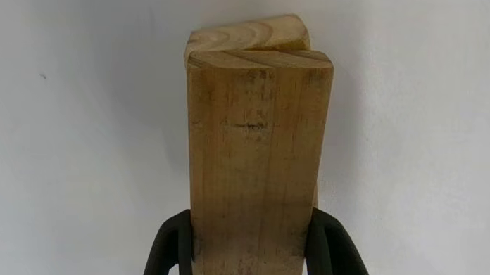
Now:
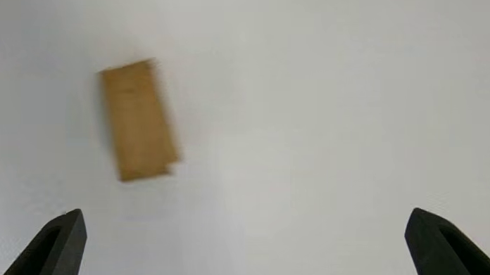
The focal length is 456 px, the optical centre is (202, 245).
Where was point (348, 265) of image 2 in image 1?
out of view
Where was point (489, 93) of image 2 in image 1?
out of view
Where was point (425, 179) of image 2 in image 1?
out of view
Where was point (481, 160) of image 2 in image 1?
out of view
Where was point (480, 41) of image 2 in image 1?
out of view
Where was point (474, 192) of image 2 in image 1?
out of view
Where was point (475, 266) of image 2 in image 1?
on the gripper
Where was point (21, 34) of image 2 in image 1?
out of view
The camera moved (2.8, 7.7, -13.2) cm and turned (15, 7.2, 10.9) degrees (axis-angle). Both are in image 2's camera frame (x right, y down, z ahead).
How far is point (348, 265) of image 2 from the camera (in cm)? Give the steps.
Same point in image 1: out of view, so can't triangulate
Estimated depth ≈ 39.6 cm
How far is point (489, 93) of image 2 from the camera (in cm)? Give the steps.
Same point in image 1: out of view, so can't triangulate
Estimated depth ≈ 37.2 cm
